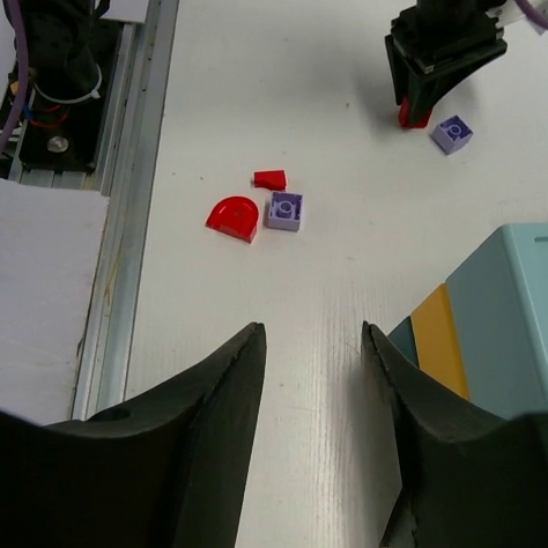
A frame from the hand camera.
<question>Would the purple lego at (451, 135) turn out narrow enough for fingers spreading to 4 inches? (yes/no)</question>
<answer>yes</answer>
<question>From the camera's view, to reach the red curved lego at (235, 216), which way must the purple lego at (451, 135) travel horizontally?</question>
<answer>left</answer>
